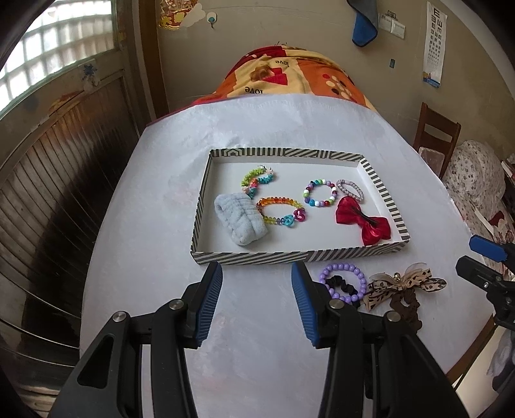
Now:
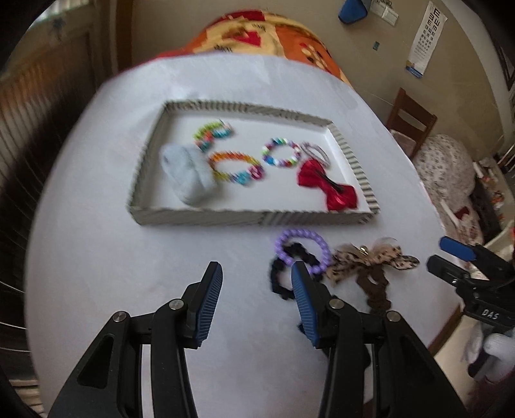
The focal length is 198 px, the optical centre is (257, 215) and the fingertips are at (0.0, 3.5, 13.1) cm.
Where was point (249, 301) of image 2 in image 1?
[297, 327]
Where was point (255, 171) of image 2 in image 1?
[298, 213]
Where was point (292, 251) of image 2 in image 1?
[333, 283]
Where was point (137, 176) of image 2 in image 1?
[194, 222]
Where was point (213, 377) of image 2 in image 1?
[262, 391]
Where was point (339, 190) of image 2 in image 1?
[373, 223]
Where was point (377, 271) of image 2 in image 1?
[409, 294]
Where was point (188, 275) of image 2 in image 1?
[245, 308]
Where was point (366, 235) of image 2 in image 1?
[399, 263]
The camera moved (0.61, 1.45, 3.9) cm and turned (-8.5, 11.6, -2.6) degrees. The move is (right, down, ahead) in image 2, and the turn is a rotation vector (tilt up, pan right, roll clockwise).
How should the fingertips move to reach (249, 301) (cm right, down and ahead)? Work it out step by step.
Same point in image 1: (297, 327)
Lens distortion: too large to triangulate
Depth ~ 19.3 cm
Right of the camera ~ -0.8 cm
Down from the camera ~ 9.0 cm
Offset = (right, down, depth) - fingertips = (-0.8, 9.0, 19.3) - (0.0, 3.5, 13.1) = (-0.8, 5.5, 6.2) cm
Between the fingers? no
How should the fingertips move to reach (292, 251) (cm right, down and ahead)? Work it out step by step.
Same point in image 1: (333, 283)
Lens distortion: small
With the camera's turn undone = (333, 283) rotated by (8.5, -11.6, 2.6) degrees = (286, 251)
Parallax in x = 286 - 292 = -6 px, too small to triangulate
Depth ~ 22.3 cm
Right of the camera ~ 4.1 cm
Down from the camera ~ 4.1 cm
Offset = (right, down, depth) - fingertips = (4.1, 4.1, 22.3) - (0.0, 3.5, 13.1) = (4.1, 0.6, 9.2) cm
Between the fingers? no
